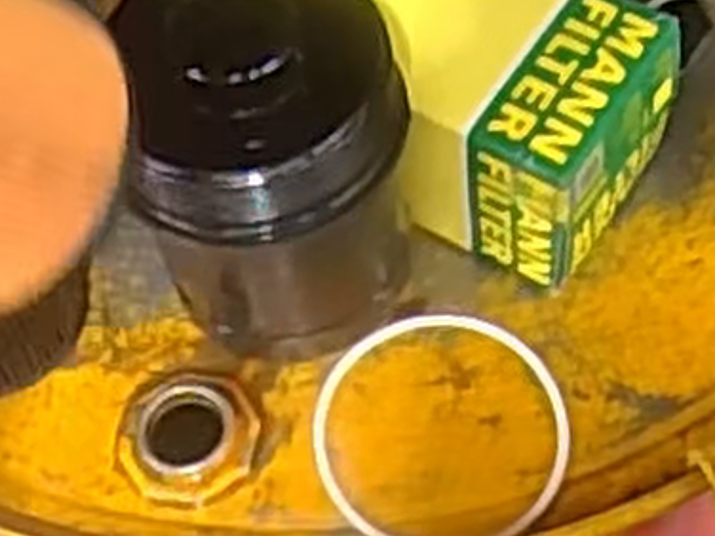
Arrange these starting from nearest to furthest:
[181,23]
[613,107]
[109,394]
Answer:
[181,23]
[613,107]
[109,394]

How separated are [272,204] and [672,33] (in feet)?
0.498

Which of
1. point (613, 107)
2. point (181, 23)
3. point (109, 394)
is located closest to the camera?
point (181, 23)

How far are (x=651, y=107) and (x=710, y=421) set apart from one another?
0.109 m

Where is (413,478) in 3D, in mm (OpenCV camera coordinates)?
(19, 70, 505)

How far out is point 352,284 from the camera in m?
0.495

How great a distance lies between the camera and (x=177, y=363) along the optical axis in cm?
53.8

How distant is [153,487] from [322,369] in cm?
6.9

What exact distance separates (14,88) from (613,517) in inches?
10.52

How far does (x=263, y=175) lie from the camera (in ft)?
1.439

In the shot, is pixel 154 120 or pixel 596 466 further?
pixel 596 466

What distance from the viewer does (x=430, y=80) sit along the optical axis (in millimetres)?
491

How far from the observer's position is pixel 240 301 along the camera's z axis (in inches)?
19.68

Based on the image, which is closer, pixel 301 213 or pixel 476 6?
pixel 301 213

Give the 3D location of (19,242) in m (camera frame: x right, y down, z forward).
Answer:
(-0.068, -0.005, 0.309)

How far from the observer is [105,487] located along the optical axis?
51.7cm

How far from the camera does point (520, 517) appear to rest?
49.1 centimetres

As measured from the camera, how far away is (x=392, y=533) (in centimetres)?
49.6

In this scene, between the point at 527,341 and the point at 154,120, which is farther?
the point at 527,341

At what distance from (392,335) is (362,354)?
0.013 metres

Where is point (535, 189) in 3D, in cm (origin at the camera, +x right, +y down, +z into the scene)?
(5.7, -2.5, 47.7)

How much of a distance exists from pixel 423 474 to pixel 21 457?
138 mm

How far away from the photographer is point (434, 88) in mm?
490
